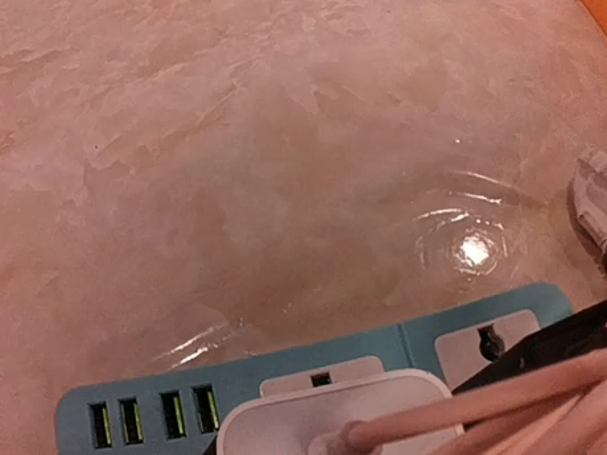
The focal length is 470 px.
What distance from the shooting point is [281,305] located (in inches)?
6.35

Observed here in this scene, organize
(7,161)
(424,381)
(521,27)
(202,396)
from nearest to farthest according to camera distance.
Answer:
(424,381)
(202,396)
(7,161)
(521,27)

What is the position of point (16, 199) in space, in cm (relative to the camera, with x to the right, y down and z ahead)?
(-13.0, -1.2, 18.3)

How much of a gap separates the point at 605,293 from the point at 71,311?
209 mm

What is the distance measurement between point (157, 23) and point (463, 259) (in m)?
0.205

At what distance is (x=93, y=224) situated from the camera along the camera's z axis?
0.581 ft

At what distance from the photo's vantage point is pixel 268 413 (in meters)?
0.077

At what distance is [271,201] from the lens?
0.182 meters

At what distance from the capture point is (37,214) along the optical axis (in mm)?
180

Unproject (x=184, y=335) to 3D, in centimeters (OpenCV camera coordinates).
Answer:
(-4.2, 3.7, 15.6)

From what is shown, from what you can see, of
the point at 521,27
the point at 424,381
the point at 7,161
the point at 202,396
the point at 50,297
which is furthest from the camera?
the point at 521,27

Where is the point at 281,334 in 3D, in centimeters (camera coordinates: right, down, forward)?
(-0.8, 3.6, 15.6)

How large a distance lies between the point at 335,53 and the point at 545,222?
0.130 m

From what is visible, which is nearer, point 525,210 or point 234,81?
point 525,210

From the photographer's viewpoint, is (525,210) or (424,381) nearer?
(424,381)

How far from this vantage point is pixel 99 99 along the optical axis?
0.692 feet

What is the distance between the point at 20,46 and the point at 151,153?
14.2cm

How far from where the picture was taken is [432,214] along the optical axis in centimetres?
17.9

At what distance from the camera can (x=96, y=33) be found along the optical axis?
0.779 feet

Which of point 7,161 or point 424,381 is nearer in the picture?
point 424,381

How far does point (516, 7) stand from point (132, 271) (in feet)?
0.875

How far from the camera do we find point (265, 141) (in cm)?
19.6
